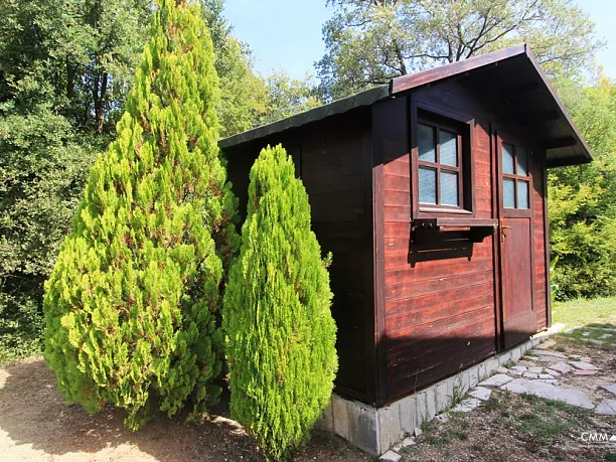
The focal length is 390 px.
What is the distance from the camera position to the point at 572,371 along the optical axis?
4.19 m

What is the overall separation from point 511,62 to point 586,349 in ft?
12.0

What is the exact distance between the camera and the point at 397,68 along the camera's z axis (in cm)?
1479

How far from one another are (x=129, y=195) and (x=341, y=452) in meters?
2.49

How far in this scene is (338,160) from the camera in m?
3.18

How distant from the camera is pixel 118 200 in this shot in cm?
288

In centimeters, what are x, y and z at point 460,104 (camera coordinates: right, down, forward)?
(152, -126, 385)

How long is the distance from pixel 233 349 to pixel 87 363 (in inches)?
42.3

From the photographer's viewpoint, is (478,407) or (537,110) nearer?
(478,407)

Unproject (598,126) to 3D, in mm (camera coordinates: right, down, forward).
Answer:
(8644, -3115, 11546)

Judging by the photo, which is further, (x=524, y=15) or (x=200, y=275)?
(x=524, y=15)

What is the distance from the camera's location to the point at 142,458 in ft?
9.24

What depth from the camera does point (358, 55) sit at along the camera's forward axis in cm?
1427

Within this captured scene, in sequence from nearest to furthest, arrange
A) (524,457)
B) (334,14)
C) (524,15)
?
1. (524,457)
2. (524,15)
3. (334,14)

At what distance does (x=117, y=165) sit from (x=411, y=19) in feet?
45.2

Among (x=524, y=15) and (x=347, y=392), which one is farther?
(x=524, y=15)

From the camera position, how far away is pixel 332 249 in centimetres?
325

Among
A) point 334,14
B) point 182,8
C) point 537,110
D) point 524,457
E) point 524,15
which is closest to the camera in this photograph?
point 524,457

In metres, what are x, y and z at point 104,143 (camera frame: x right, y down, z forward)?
(-3.68, -1.58, 6.92)

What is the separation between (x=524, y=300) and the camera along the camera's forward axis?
489 cm

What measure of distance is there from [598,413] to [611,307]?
5678mm

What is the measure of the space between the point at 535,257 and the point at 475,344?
6.58ft

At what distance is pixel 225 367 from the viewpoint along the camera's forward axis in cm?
343
